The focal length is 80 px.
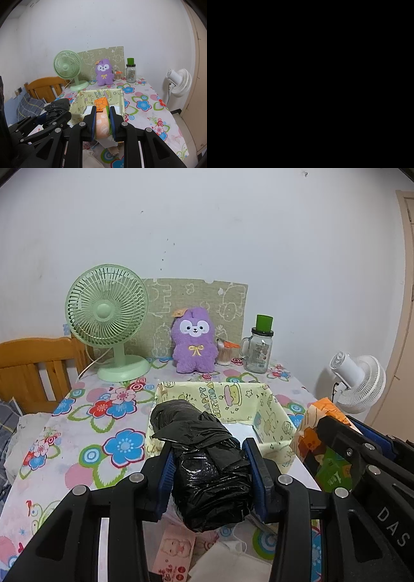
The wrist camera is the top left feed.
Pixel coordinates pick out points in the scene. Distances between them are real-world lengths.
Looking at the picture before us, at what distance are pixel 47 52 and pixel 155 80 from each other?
119.0cm

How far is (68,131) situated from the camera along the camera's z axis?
68 mm

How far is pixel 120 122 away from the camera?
0.263 ft

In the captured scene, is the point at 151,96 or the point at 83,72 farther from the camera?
the point at 83,72

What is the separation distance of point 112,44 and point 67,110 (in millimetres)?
621

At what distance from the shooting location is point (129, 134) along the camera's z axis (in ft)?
0.193

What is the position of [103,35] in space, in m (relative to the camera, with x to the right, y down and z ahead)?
(0.003, -0.438, 0.559)

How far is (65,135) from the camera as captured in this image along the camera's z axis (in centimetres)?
6.2

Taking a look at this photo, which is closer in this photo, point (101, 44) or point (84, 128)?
point (84, 128)

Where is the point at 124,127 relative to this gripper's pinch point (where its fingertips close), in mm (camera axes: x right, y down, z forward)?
(20, 1, -61)

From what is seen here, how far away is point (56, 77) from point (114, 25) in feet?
2.482

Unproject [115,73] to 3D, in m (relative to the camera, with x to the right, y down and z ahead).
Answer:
(0.099, -0.118, 0.628)

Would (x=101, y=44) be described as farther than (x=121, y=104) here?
Yes

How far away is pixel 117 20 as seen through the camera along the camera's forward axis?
477 mm

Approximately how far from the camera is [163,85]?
2.280ft

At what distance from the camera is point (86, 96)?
0.371 m

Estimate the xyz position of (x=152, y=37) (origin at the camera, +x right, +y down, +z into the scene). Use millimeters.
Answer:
(448, -460, 500)

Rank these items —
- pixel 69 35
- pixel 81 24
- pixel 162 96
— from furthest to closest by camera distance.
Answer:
pixel 162 96 → pixel 69 35 → pixel 81 24

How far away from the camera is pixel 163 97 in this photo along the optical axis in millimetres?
765

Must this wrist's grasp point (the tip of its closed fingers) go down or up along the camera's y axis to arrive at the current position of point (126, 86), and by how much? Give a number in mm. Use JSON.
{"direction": "up", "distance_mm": 53}

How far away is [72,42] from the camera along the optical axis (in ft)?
1.947

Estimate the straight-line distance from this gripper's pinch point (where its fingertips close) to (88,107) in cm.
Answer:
27.5

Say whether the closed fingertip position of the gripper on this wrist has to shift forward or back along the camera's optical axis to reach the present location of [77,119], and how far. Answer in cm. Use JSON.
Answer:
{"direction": "forward", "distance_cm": 10.6}

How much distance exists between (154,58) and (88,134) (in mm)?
787

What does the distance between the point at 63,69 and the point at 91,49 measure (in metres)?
0.301

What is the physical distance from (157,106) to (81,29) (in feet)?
2.582

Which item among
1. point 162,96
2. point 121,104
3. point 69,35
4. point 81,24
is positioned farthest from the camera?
point 162,96
